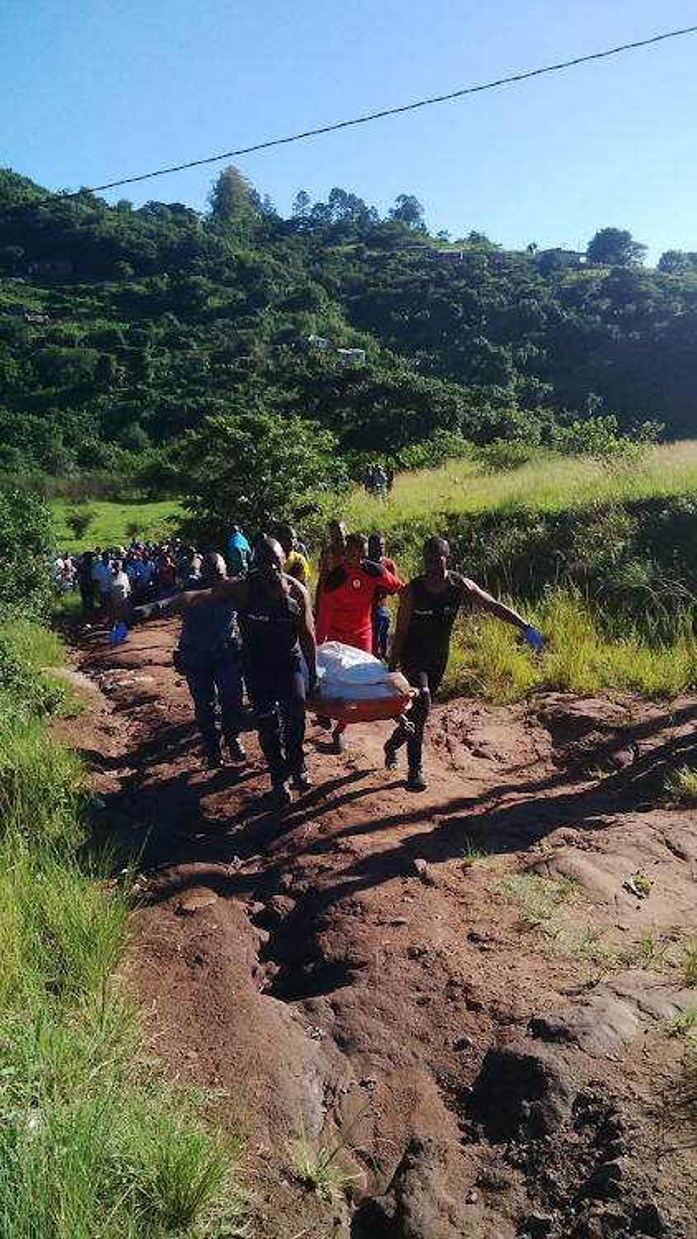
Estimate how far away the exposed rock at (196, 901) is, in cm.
450.2
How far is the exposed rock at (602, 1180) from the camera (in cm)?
261.7
